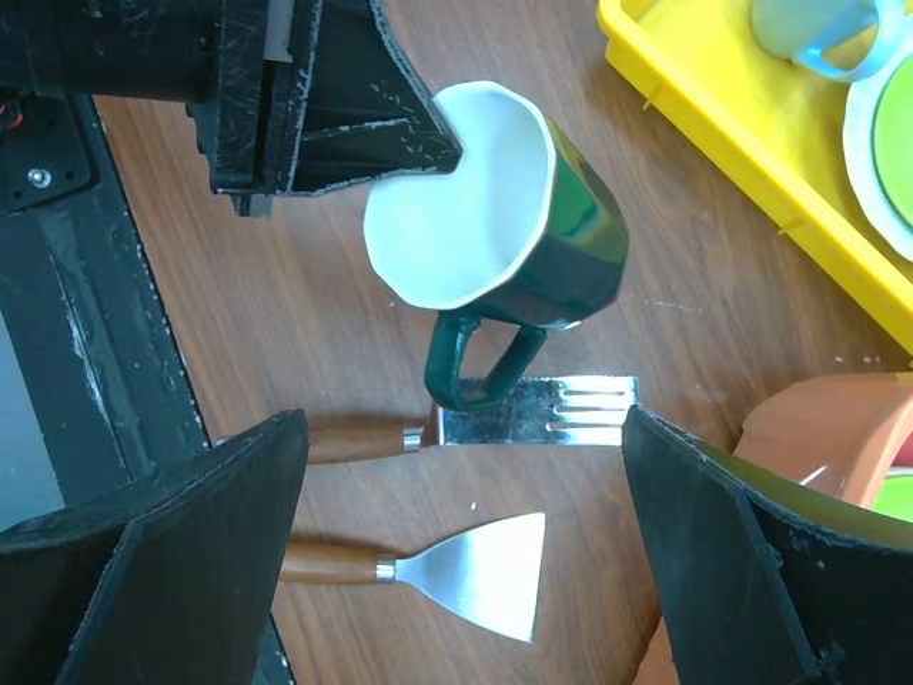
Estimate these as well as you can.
lateral move to align with the slotted spatula at pixel (565,410): 6.8 cm right.
the mug at pixel (528,274) horizontal offset from tool tip: 2.1 cm right.
the mug at pixel (528,274) depth along approach from the gripper tips: 5.7 cm.
the slotted spatula at pixel (565,410) along-axis offset from the fingertips: 13.4 cm.
